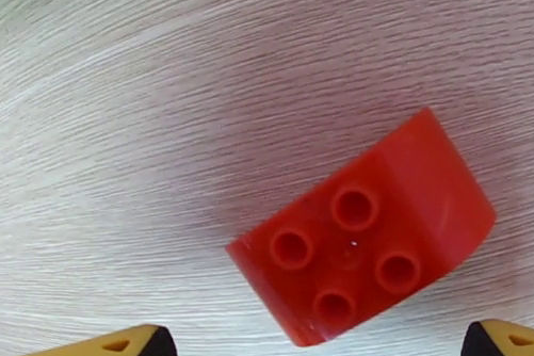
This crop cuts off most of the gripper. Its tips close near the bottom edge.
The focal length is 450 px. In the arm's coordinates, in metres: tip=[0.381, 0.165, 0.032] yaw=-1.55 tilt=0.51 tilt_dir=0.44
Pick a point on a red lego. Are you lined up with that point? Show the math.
Red lego: pixel (362, 229)
Going straight down, the gripper lands at: (321, 350)
Error right in the image: about 0.009 m
Error up in the image: about 0.030 m
Image right, in the arm's axes = (cos(yaw), sin(yaw)) = (cos(-1.55), sin(-1.55)) = (0.021, -1.000)
Image up, in the arm's axes = (-sin(yaw), cos(yaw)) = (1.000, 0.021)
Move = error right * image right + error up * image up = 0.009 * (0.021, -1.000) + 0.030 * (1.000, 0.021) = (0.030, -0.008) m
Target = tip + move = (0.381, 0.165) + (0.030, -0.008) = (0.411, 0.157) m
Length of the move = sqrt(0.030^2 + (-0.008)^2) = 0.031 m
Lined up (within 0.02 m)? 0.031 >= 0.02, so no
